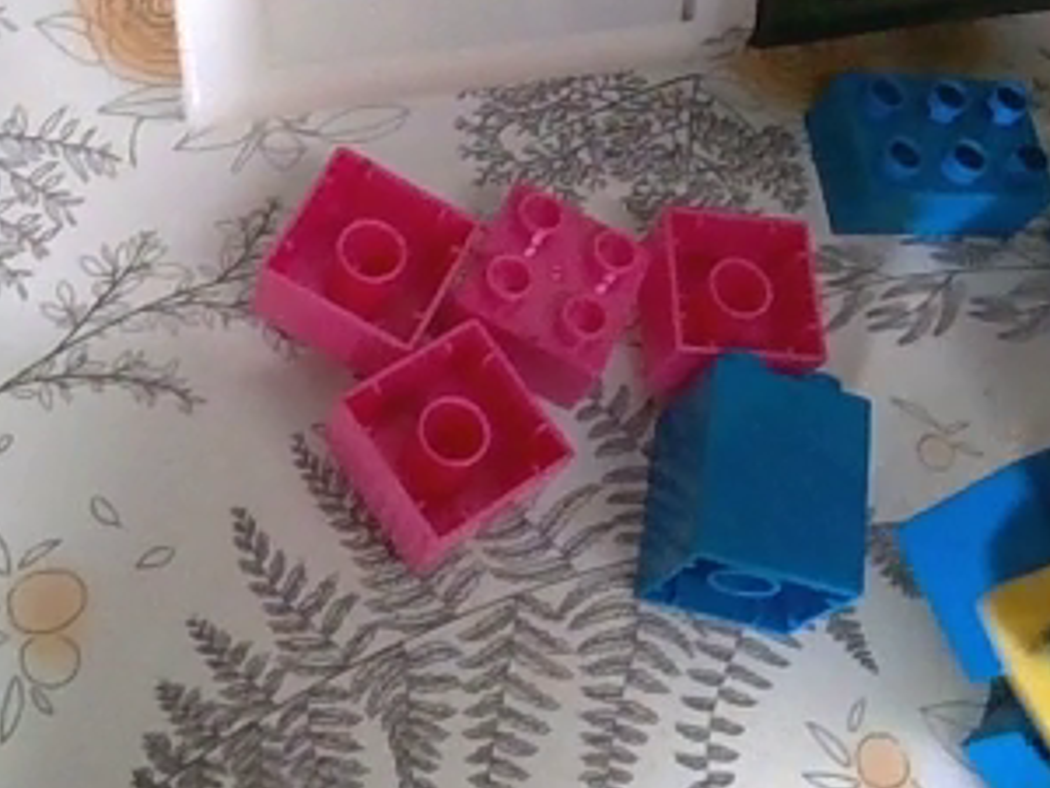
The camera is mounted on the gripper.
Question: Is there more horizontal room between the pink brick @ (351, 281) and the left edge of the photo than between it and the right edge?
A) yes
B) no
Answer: B)

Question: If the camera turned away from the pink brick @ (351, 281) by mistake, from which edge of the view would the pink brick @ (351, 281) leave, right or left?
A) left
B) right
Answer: A)

